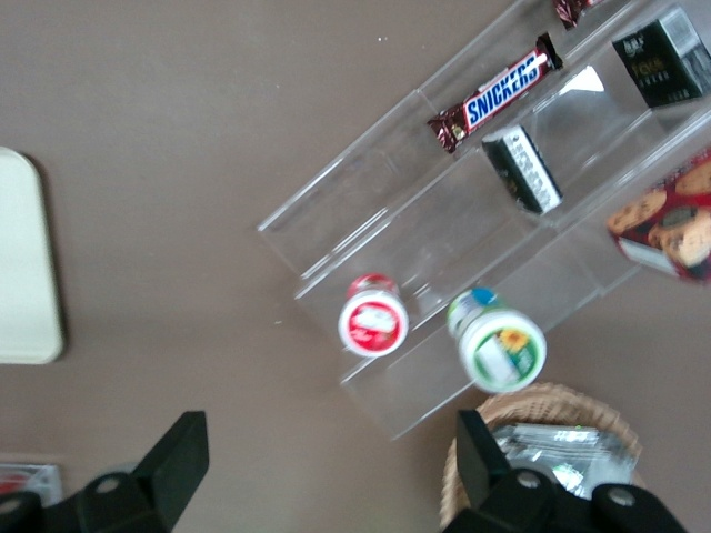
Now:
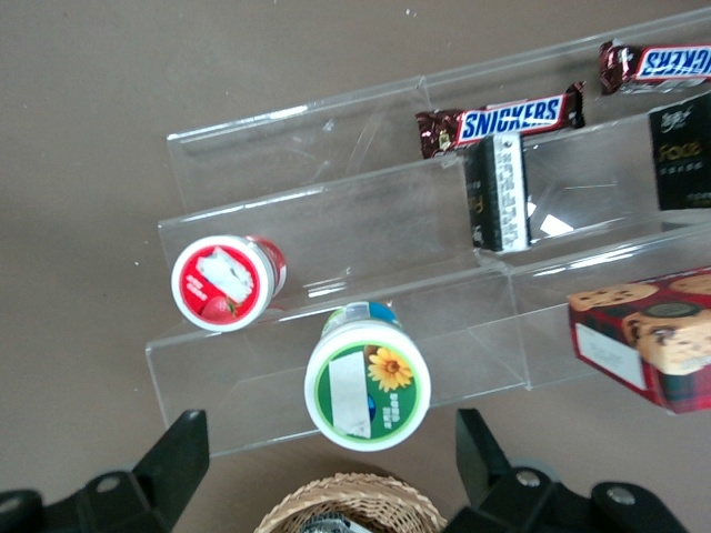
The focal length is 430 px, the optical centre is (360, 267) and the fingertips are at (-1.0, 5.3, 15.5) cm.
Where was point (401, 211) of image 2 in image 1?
[455, 207]
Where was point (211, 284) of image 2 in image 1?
[369, 329]
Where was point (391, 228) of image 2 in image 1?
[454, 222]
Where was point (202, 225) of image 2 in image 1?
[324, 285]
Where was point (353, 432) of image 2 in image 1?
[508, 382]
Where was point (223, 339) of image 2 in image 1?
[387, 355]
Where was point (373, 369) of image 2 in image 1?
[503, 344]
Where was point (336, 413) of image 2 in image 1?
[493, 376]
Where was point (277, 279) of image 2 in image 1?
[403, 304]
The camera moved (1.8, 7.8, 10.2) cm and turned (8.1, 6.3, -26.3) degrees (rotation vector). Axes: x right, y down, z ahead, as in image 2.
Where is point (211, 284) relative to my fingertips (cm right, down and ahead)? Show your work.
In image 1: (369, 329)
Lens distortion: small
Corrected for the turn = (369, 329) rotated by (-8.1, -6.3, 26.3) degrees = (279, 378)
Shift in y = 378 − 284 = 94 px
Pixels from centre = 378 − 267 = 111 px
Depth = (focal length × move down − pixels from centre × move ahead) / shift = (430 × 7.8 − 111 × 10.2) / 94 = (3354 − 1132.2) / 94 = 2221.8 / 94 = 23.6 cm
Right of the camera = (x − centre x) × depth / focal length = (211 − 360) × 23.6 / 430 = -8.2 cm
Down from the camera = (y − centre y) × depth / focal length = (284 − 267) × 23.6 / 430 = 0.9 cm
From the fingertips = (right, down, depth) − fingertips = (-8.2, 0.9, 23.6) − (-1.0, 5.3, 15.5) = (-7.2, -4.4, 8.1) cm
Between the fingers? no
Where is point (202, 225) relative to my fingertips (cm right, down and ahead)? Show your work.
In image 1: (324, 285)
Lens distortion: small
Corrected for the turn = (324, 285) rotated by (-8.1, -6.3, 26.3) degrees = (258, 316)
Shift in y = 316 − 225 = 91 px
Pixels from centre = 316 − 267 = 49 px
Depth = (focal length × move down − pixels from centre × move ahead) / shift = (430 × 7.8 − 49 × 10.2) / 91 = (3354 − 499.8) / 91 = 2854.2 / 91 = 31.4 cm
Right of the camera = (x − centre x) × depth / focal length = (202 − 360) × 31.4 / 430 = -11.5 cm
Down from the camera = (y − centre y) × depth / focal length = (225 − 267) × 31.4 / 430 = -3.1 cm
From the fingertips = (right, down, depth) − fingertips = (-11.5, -3.1, 31.4) − (-1.0, 5.3, 15.5) = (-10.5, -8.4, 15.9) cm
Between the fingers? no
